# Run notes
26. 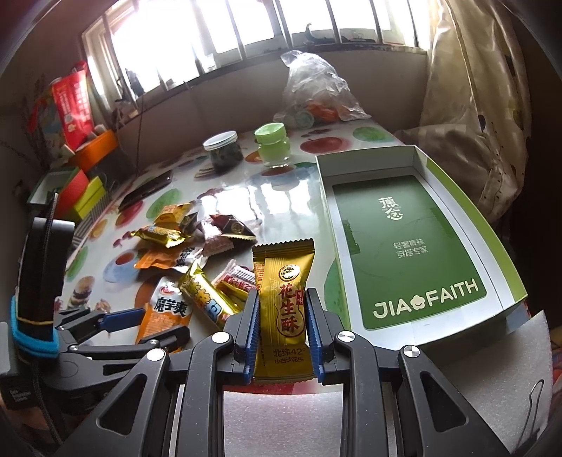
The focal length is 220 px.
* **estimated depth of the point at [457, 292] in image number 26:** 12.9 centimetres.
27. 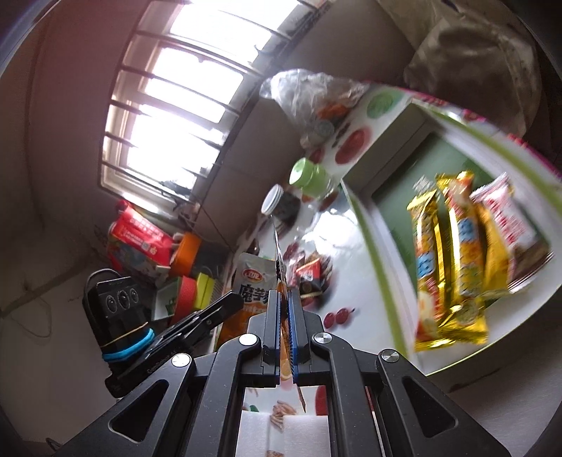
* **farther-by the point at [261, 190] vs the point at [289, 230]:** 27.5 centimetres.
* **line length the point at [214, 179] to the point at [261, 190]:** 18.0 centimetres.
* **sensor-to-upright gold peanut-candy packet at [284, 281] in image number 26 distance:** 11.1 centimetres.
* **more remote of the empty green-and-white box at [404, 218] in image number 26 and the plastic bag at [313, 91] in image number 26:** The plastic bag.
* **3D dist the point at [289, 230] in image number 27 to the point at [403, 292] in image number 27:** 30.9 centimetres.
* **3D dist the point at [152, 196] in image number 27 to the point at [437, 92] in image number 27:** 112.8 centimetres.
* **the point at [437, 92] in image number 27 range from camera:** 33.1 centimetres.
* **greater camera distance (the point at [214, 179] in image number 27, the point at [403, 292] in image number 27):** The point at [214, 179] in image number 27.
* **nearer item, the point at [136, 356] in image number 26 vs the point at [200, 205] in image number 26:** The point at [136, 356] in image number 26.
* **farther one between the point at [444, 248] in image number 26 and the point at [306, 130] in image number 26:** The point at [306, 130] in image number 26.
